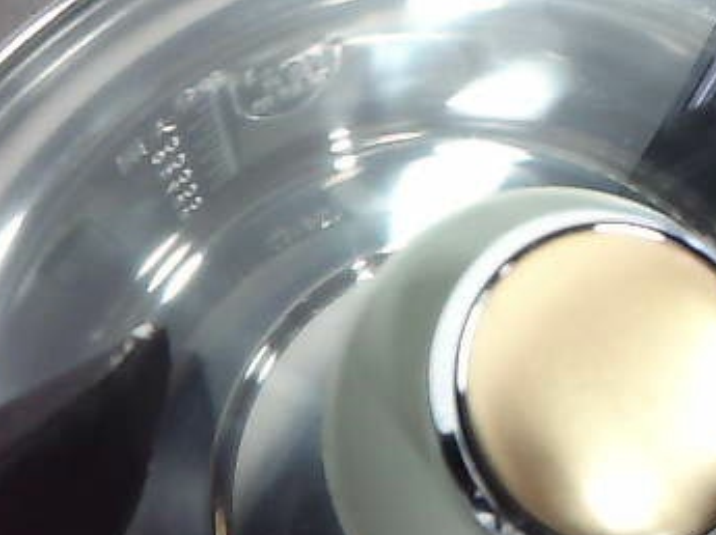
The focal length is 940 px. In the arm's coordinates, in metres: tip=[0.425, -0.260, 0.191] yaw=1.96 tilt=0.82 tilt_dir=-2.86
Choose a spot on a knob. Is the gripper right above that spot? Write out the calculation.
Knob: pixel (615, 395)
Where the gripper would land: (489, 355)
Offset right in the image ≈ 0.014 m
Offset up in the image ≈ -0.009 m
Image right, in the arm's axes = (cos(yaw), sin(yaw)) = (cos(1.96), sin(1.96)) = (-0.379, 0.925)
Image up, in the arm's axes = (-sin(yaw), cos(yaw)) = (-0.925, -0.379)
Move = offset right * image right + offset up * image up = 0.014 * (-0.379, 0.925) + (-0.009) * (-0.925, -0.379) = (0.003, 0.016) m
Target = tip + move = (0.425, -0.260) + (0.003, 0.016) = (0.428, -0.244) m
Distance to move = sqrt(0.003^2 + 0.016^2) = 0.016 m
Lined up (within 0.02 m)? 0.016 < 0.02, so yes
